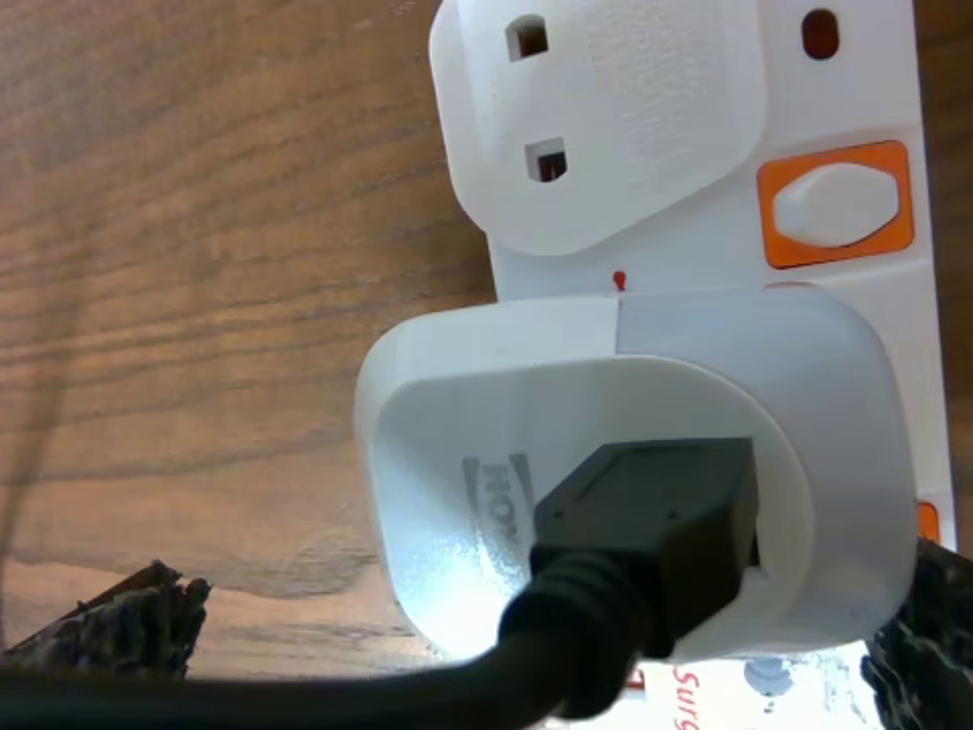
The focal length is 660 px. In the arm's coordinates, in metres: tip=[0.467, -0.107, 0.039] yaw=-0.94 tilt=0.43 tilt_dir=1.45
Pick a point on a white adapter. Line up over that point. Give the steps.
White adapter: at (684, 140)
Spot straight below the gripper: (488, 603)
Offset right in the image ≈ 0.023 m
Offset up in the image ≈ 0.066 m
Image right, in the arm's axes = (cos(yaw), sin(yaw)) = (cos(-0.94), sin(-0.94)) = (0.590, -0.808)
Image up, in the arm's axes = (-sin(yaw), cos(yaw)) = (0.808, 0.590)
Move = offset right × image right + offset up × image up = 0.023 × (0.590, -0.808) + 0.066 × (0.808, 0.590) = (0.067, 0.020) m
New position = tip + move = (0.467, -0.107) + (0.067, 0.020) = (0.534, -0.087) m
Length of the move = √(0.067² + 0.020²) = 0.070 m
Lined up before moving (within 0.02 m)? 0.070 ≥ 0.02, so no
